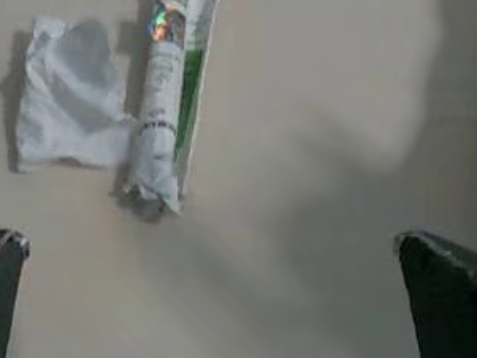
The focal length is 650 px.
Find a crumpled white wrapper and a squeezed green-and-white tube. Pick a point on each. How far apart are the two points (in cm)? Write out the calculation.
Crumpled white wrapper: at (64, 95), depth: about 32.7 cm
Squeezed green-and-white tube: at (168, 105), depth: about 32.8 cm
Gap in the image plane: about 5.3 cm
Depth gap = 32.8 - 32.7 = 0.1 cm
Total distance = sqrt(gap in the image plane^2 + depth gap^2) = sqrt(5.3^2 + 0.1^2) = 5.3 cm
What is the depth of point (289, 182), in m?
0.312
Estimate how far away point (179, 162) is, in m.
0.309
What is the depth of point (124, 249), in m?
0.286
